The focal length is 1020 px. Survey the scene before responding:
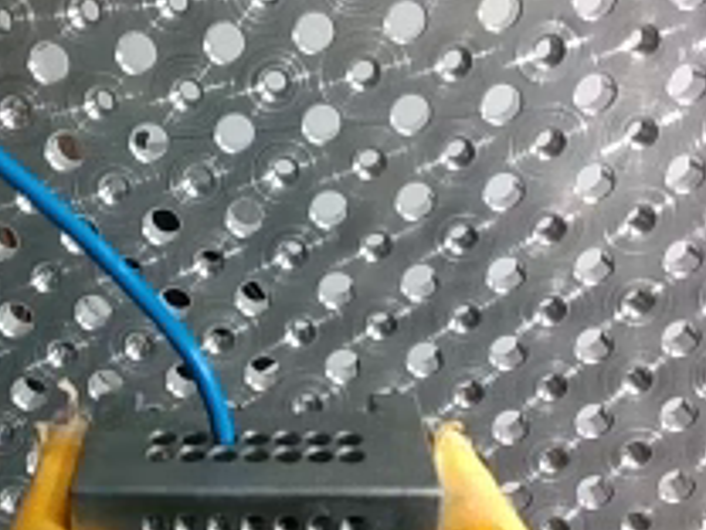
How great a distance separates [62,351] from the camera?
250 mm

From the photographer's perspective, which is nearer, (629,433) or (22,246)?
(22,246)

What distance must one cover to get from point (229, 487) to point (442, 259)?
14.2 centimetres

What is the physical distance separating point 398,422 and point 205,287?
12.8 centimetres

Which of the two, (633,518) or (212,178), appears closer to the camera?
(212,178)

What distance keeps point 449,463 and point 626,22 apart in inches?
5.43

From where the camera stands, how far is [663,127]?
0.786 feet

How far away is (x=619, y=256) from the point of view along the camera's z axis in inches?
9.77

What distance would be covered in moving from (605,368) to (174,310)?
106 mm

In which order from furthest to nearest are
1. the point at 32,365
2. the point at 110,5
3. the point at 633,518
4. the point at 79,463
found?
1. the point at 633,518
2. the point at 32,365
3. the point at 110,5
4. the point at 79,463

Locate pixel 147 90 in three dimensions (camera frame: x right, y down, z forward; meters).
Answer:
(-0.047, -0.040, 0.231)

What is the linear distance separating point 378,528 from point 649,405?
0.531 ft

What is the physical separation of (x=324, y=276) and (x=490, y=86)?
0.057 meters

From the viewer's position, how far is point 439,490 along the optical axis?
4.45 inches

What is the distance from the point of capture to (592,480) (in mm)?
265

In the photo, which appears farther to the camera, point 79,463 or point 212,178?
point 212,178

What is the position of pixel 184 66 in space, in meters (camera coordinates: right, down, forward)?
(-0.038, -0.045, 0.230)

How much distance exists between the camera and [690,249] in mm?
249

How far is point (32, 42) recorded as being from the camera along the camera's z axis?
0.743 ft

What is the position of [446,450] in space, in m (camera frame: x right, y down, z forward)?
(0.012, 0.024, 0.132)

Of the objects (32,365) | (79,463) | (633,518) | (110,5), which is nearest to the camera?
(79,463)

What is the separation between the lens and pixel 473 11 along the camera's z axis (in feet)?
0.756

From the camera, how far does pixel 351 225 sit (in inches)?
9.55
